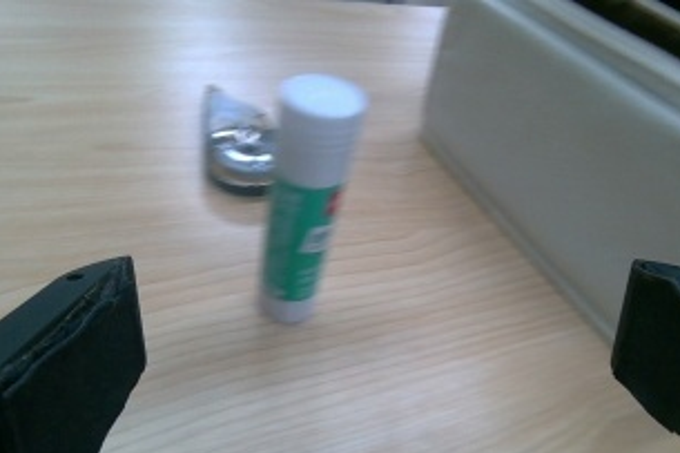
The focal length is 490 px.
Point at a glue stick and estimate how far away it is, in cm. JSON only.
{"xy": [322, 103], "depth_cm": 14.0}
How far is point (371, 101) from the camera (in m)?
0.353
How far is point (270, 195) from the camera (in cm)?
16.8
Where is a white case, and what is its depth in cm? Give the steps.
Pixel: (620, 161)
Opposite edges: (551, 278), (676, 59)
Span in pixels = sqrt((676 - 551)^2 + (278 - 59)^2) = 252 px
Real span: about 10.7 cm
Depth = focal length * real span / span in pixels = 490 * 10.7 / 252 = 20.8 cm
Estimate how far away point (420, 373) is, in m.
0.197
